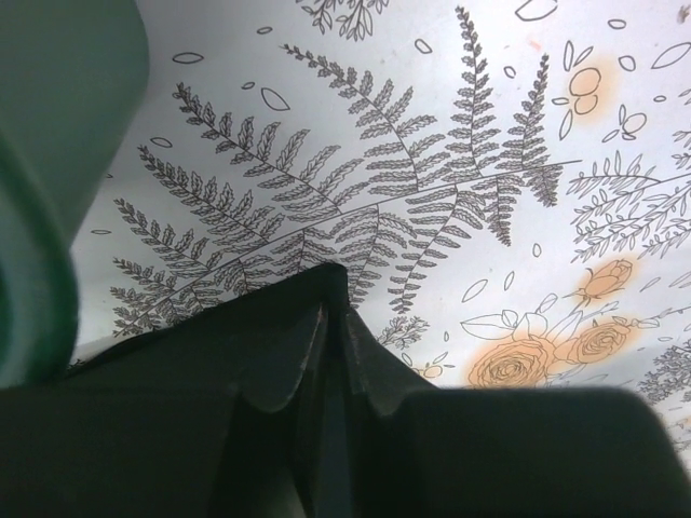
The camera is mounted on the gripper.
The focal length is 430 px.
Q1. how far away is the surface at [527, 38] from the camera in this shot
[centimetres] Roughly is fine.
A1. 11 cm.

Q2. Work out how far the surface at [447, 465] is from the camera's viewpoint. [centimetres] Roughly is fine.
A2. 3 cm.

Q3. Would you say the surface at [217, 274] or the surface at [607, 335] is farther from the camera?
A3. The surface at [607, 335].

